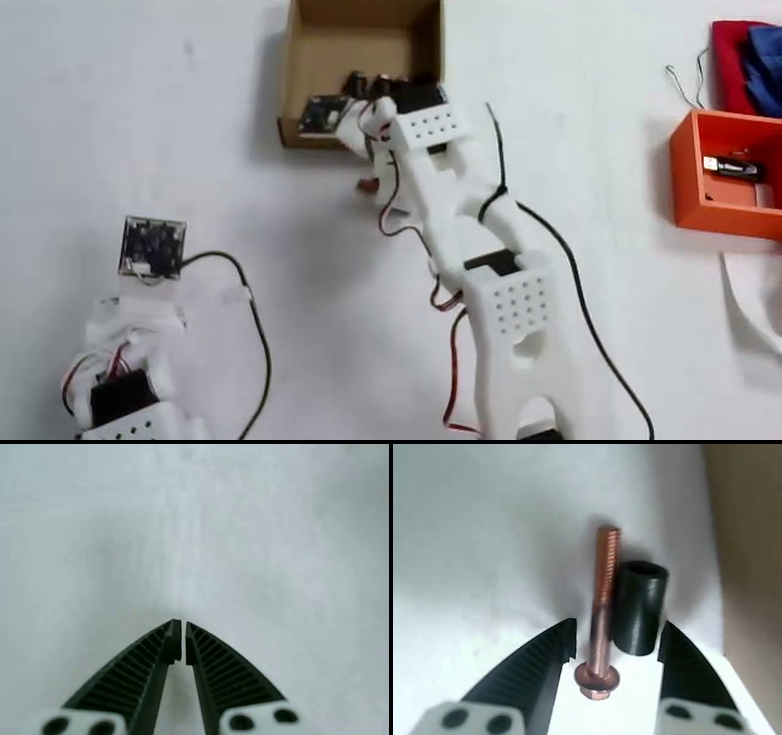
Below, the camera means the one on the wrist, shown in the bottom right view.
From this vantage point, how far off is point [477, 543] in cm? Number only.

12.1

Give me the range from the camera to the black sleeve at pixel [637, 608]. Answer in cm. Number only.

11.9

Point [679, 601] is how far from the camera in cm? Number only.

13.4

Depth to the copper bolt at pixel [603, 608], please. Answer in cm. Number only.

12.8

